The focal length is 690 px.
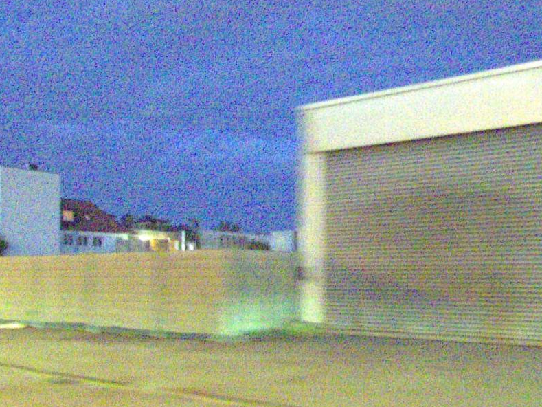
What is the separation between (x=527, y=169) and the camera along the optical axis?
14.5 m

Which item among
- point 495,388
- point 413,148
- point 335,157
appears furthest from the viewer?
point 335,157

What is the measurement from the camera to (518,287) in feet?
46.7

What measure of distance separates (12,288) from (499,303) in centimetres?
1366

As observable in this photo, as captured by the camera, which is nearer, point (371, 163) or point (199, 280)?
point (199, 280)

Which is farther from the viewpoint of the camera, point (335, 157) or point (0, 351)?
point (335, 157)

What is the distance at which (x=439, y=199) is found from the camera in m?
15.4

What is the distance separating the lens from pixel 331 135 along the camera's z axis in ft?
56.4

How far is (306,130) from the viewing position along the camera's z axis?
1760 cm

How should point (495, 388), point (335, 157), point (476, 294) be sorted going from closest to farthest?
point (495, 388)
point (476, 294)
point (335, 157)

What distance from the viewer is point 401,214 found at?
15920 millimetres

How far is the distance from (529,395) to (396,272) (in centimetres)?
681

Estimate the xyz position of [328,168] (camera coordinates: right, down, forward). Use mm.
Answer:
(1378, -812, 17219)

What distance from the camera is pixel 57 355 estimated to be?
14.4 m

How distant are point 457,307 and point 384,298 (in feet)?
5.70

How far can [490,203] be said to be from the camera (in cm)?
1477

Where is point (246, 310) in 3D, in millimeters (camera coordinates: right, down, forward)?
(-554, 2366, 15446)

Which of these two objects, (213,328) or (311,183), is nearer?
(213,328)

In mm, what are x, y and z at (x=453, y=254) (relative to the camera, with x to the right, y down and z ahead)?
(3889, 1079, 15073)

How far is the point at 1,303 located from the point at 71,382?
34.0 ft

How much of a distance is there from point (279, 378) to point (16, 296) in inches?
463

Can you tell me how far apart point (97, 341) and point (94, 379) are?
21.4 feet

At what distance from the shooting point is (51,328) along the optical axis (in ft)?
61.3
